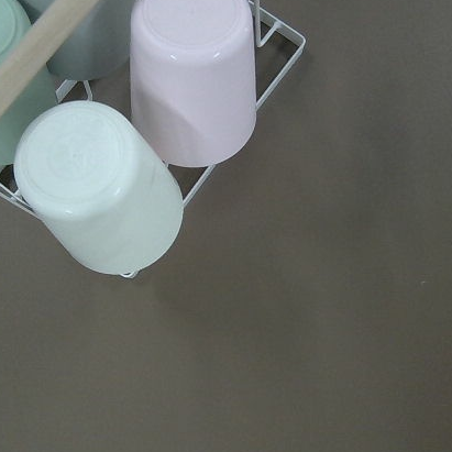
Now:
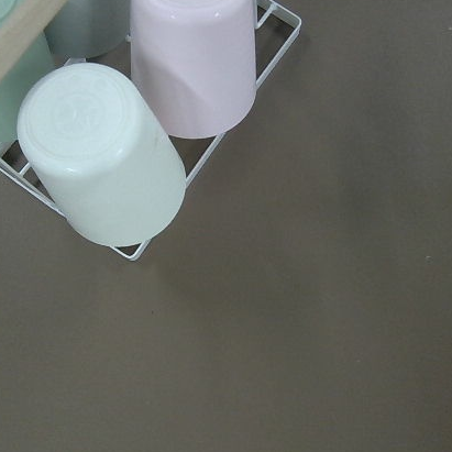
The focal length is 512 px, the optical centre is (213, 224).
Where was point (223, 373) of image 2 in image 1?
[217, 393]
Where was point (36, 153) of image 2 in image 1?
[33, 194]
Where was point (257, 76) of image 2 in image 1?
[258, 97]
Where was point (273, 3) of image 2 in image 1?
[277, 21]
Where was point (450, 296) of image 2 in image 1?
[444, 322]
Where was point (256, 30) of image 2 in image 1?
[259, 51]
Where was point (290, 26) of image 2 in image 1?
[294, 44]
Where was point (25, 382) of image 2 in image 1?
[21, 396]
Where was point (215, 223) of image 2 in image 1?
[212, 243]
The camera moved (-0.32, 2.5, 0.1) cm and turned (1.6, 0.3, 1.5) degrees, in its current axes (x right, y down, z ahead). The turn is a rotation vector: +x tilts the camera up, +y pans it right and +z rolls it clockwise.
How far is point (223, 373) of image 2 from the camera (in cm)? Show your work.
In image 1: (217, 393)
Lens distortion: small
Corrected for the turn = (217, 393) rotated by (-1.6, -0.3, -1.5) degrees = (219, 409)
Shift in y = 409 - 373 = 36 px
Pixels from centre = 409 - 224 = 185 px
Depth = (focal length × move down - pixels from centre × move ahead) / shift = (512 × 2.5 - 185 × 0.1) / 36 = (1280 - 18.5) / 36 = 1261.5 / 36 = 35.0 cm
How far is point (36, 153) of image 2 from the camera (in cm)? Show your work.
In image 1: (33, 194)
Lens distortion: small
Corrected for the turn = (33, 194) rotated by (-1.6, -0.3, -1.5) degrees = (30, 213)
Shift in y = 213 - 153 = 60 px
Pixels from centre = 213 - 224 = -11 px
Depth = (focal length × move down - pixels from centre × move ahead) / shift = (512 × 2.5 - (-11) × 0.1) / 60 = (1280 - (-1.1)) / 60 = 1281.1 / 60 = 21.4 cm
